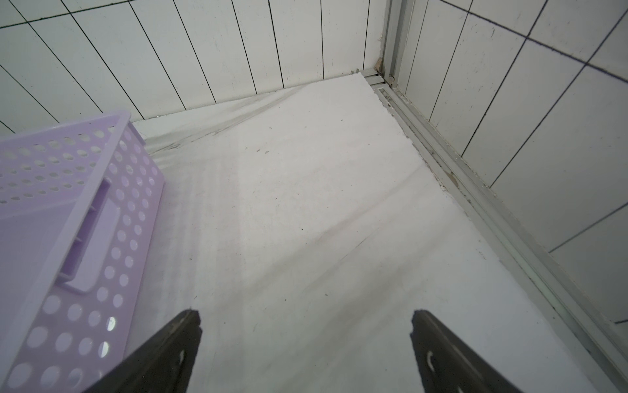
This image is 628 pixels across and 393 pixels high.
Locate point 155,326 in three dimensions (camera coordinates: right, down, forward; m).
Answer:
(-0.119, 0.095, 0.173)

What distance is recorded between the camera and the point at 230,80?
379 millimetres

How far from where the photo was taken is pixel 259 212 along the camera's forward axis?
229mm

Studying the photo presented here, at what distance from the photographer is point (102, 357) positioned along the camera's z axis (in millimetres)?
145

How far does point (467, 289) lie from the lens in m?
0.167

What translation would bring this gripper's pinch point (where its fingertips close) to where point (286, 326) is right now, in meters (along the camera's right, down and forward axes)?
(-0.015, 0.039, 0.069)

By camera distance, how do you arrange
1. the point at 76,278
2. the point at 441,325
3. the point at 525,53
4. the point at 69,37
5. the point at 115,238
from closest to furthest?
the point at 441,325
the point at 76,278
the point at 115,238
the point at 525,53
the point at 69,37

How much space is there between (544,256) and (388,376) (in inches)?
7.81

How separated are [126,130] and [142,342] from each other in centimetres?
17.2

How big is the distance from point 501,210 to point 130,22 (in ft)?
1.758

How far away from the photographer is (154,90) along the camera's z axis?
1.230 ft

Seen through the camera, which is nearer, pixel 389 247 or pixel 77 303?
pixel 77 303

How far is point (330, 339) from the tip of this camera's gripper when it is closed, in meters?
0.077

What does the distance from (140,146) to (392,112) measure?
0.328m

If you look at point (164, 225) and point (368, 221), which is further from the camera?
point (164, 225)

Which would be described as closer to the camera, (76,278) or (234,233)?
(76,278)

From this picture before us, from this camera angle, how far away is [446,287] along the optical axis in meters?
0.169

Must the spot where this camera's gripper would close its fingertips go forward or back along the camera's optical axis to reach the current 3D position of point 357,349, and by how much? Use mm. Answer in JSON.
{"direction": "forward", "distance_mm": 56}

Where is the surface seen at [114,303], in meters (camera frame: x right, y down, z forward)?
(-0.140, 0.073, 0.160)

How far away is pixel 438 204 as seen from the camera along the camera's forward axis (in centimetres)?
21.5

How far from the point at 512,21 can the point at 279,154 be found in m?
0.264

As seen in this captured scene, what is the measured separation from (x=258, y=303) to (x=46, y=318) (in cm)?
11.6

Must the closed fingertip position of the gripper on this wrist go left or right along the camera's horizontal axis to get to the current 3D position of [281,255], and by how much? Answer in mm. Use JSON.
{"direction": "left", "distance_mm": 23}

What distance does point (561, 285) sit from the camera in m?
0.193

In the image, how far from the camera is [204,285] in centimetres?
18.9

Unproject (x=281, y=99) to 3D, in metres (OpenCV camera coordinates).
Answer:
(-0.042, -0.149, 0.363)

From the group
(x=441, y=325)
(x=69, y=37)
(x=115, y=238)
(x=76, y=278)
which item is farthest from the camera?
(x=69, y=37)
